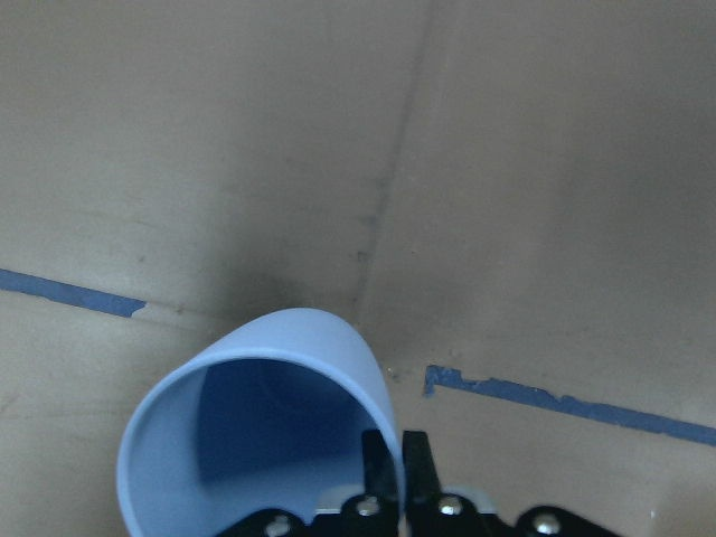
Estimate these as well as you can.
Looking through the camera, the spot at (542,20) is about 25.6 cm away.
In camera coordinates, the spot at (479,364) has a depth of 27.3 cm.
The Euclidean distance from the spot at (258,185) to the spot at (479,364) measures 14.6 cm.
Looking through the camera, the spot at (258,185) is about 25.7 cm away.
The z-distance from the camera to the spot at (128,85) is 24.9 cm.
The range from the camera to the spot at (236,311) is 26.3 cm.
